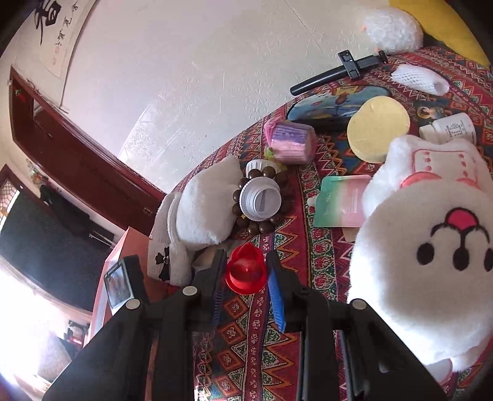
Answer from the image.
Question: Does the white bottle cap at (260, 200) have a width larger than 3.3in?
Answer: no

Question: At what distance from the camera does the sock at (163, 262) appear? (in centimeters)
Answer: The sock at (163, 262) sits about 31.5cm away.

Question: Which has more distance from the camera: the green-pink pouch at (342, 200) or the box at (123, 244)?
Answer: The box, I'd say.

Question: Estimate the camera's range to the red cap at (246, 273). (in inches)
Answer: It's about 4.2in away.

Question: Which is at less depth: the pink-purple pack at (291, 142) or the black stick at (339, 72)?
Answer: The pink-purple pack, by the look of it.

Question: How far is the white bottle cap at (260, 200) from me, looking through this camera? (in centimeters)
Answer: Around 24.9cm.

